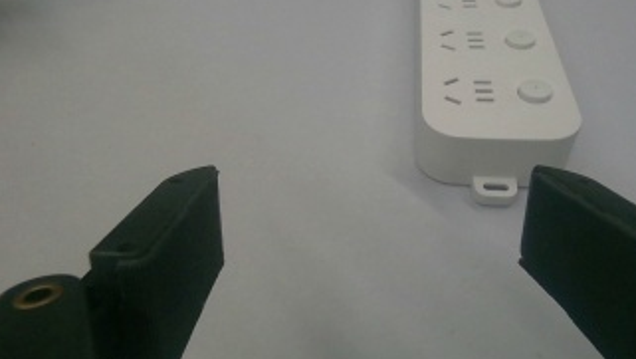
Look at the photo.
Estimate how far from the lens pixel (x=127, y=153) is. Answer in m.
0.236 m

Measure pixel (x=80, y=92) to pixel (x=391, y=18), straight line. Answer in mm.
213 mm

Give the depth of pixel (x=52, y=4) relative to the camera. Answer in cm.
36.1 cm

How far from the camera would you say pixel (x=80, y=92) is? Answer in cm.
27.6 cm

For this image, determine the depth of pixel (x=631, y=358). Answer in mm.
72 mm

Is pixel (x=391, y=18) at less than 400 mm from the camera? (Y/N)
Y

